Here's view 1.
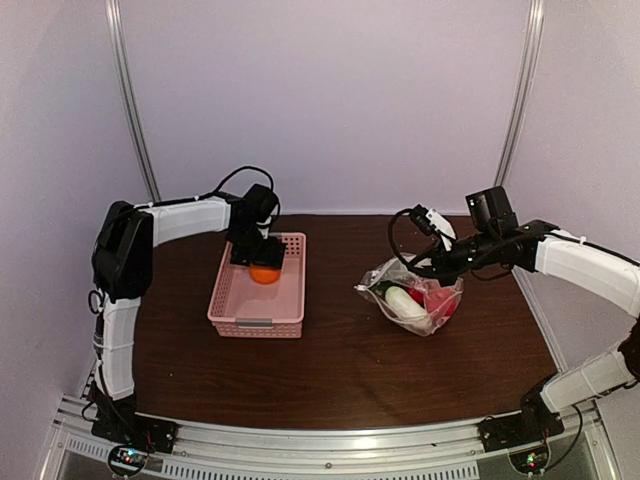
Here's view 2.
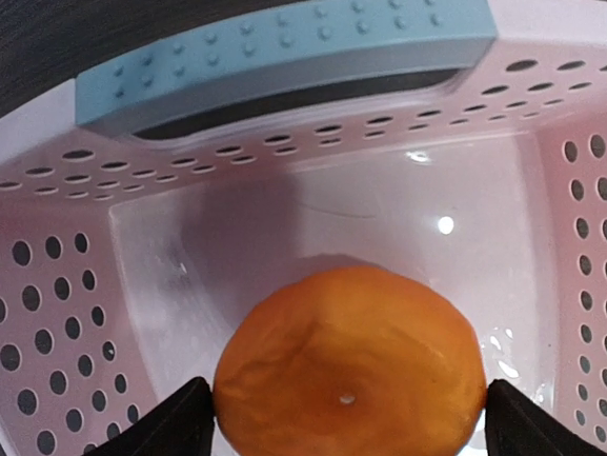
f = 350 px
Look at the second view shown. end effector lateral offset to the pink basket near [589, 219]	8.9cm right.
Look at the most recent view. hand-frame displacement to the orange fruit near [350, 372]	0.0cm right, then 1.7cm up, then 0.3cm back.
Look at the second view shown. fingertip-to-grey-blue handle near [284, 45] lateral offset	1.1cm left.
